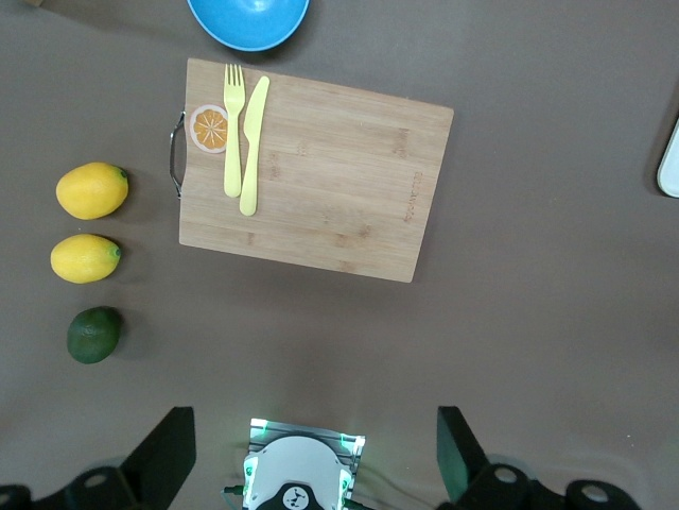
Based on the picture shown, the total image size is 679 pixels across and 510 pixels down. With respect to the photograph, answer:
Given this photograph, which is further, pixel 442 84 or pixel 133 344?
pixel 133 344

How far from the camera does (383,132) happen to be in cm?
51.0

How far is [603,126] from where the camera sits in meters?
0.52

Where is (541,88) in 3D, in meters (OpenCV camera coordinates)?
(0.247, -0.212, 0.507)

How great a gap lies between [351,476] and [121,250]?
52.3cm

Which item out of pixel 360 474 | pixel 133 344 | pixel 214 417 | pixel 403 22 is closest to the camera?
pixel 403 22

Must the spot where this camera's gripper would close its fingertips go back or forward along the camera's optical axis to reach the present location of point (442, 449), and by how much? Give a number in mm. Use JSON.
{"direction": "back", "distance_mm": 23}

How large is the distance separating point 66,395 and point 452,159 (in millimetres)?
684

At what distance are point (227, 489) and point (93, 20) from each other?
2.348 ft

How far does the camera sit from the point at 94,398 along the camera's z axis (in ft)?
2.12

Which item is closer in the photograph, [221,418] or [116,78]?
[116,78]

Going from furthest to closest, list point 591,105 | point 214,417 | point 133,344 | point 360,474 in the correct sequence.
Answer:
point 360,474 → point 214,417 → point 133,344 → point 591,105

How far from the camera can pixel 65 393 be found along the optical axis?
0.64 m

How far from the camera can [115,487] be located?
10.0cm

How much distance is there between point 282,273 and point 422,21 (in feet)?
1.19

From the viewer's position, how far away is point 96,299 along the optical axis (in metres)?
0.59

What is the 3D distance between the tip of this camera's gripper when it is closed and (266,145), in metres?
0.41

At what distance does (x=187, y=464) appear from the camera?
0.14 metres

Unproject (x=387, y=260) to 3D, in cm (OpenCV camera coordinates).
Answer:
(6.2, 0.2, 56.9)

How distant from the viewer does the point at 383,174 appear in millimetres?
528

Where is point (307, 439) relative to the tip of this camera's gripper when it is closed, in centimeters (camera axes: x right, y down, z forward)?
(-4.9, 23.6, 51.7)

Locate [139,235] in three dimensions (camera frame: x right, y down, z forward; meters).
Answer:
(-0.278, -0.033, 0.560)

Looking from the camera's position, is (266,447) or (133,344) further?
(266,447)

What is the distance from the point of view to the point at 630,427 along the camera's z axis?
0.68 metres

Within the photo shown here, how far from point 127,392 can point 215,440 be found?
0.16 meters

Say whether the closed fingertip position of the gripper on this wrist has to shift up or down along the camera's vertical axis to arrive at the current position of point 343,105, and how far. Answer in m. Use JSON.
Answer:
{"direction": "up", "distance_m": 0.250}

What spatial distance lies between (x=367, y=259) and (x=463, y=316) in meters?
0.17
